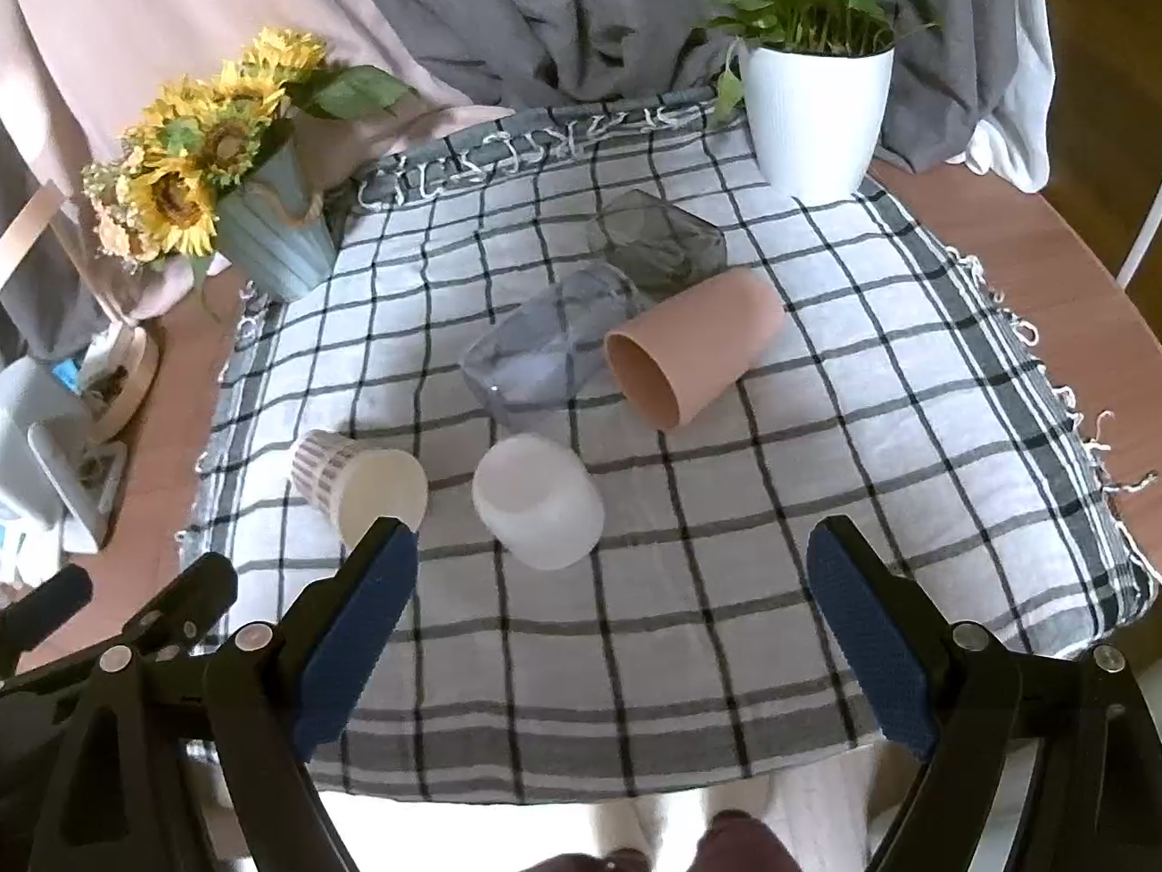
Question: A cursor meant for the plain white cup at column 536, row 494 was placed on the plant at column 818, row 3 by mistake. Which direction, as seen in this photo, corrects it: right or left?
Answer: left

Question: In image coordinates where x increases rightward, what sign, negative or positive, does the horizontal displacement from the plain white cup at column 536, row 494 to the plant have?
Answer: positive

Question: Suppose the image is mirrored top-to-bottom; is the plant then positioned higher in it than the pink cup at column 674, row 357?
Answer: no

